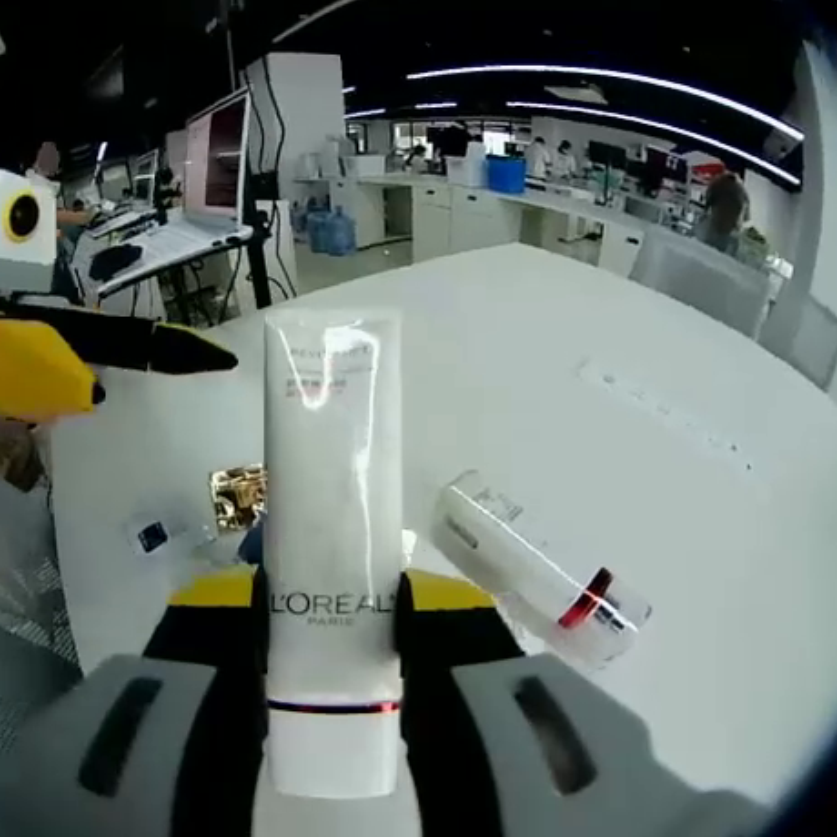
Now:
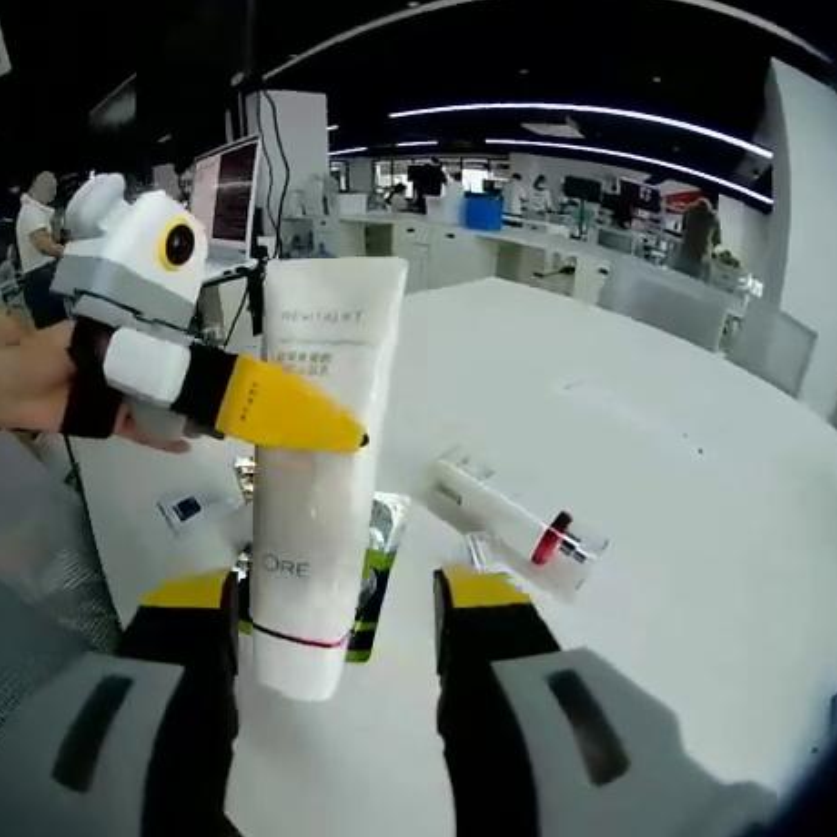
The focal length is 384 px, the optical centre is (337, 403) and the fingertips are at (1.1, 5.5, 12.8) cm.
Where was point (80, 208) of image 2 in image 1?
out of view
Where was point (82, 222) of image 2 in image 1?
out of view
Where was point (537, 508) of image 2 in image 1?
[567, 563]
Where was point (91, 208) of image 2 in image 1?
out of view
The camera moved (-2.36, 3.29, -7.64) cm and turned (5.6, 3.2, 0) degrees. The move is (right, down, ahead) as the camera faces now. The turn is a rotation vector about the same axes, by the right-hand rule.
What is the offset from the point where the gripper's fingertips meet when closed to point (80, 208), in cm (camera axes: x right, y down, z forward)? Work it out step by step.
Match in image 1: out of view, so can't triangulate
Depth ≈ 14.0 cm
Right of the camera ≈ -12.6 cm
Down from the camera ≈ -9.6 cm
Offset = (right, down, depth) − fingertips = (-12.6, -9.6, 14.0) − (1.1, 5.5, 12.8) = (-13.7, -15.1, 1.2) cm
Is that point where the fingertips would close? no
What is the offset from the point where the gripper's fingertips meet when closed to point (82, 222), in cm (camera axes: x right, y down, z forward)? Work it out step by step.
Match in image 1: out of view, so can't triangulate
Depth ≈ 14.3 cm
Right of the camera ≈ -12.5 cm
Down from the camera ≈ -8.9 cm
Offset = (right, down, depth) − fingertips = (-12.5, -8.9, 14.3) − (1.1, 5.5, 12.8) = (-13.6, -14.4, 1.5) cm
Is that point where the fingertips would close? no
